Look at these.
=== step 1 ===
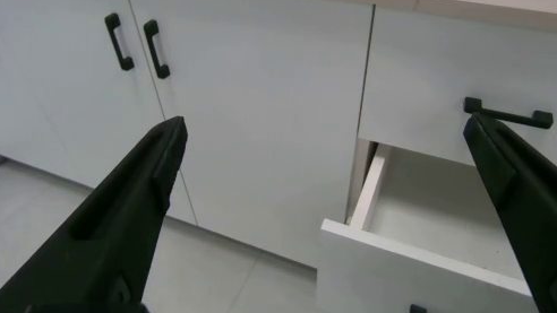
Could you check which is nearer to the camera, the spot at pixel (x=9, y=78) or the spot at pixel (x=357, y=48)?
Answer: The spot at pixel (x=357, y=48)
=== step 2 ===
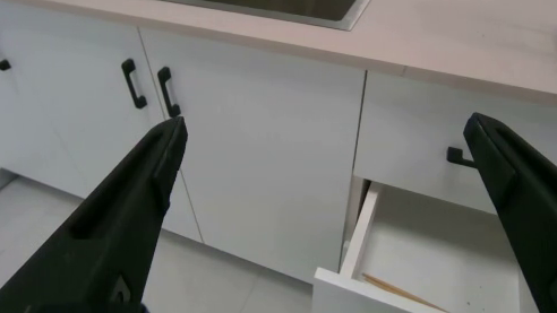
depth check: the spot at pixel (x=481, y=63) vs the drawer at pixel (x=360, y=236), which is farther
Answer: The drawer at pixel (x=360, y=236)
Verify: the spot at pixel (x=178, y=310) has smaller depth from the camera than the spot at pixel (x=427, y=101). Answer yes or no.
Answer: No
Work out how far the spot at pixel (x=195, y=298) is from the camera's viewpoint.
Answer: Around 40.6 inches
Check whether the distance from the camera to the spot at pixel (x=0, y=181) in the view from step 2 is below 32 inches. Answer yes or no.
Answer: No
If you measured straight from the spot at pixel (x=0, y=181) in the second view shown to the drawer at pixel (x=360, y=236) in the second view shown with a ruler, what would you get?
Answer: Around 50.2 inches
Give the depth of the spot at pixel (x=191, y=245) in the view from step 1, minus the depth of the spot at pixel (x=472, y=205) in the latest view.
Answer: 18.0 inches
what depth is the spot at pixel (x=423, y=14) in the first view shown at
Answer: Around 16.9 inches
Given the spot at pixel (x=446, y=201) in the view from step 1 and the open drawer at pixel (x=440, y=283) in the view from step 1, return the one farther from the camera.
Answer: The spot at pixel (x=446, y=201) in the view from step 1
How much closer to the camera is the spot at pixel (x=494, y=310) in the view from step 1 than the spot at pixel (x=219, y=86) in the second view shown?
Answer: 8.3 inches
